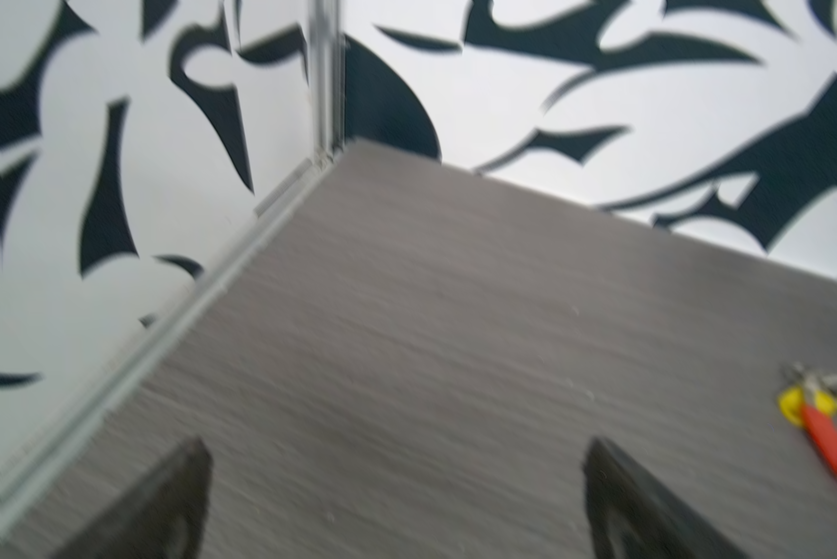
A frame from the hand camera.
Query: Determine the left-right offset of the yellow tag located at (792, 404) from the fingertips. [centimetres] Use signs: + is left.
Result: -29.6
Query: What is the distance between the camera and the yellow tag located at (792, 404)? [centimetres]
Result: 28.5
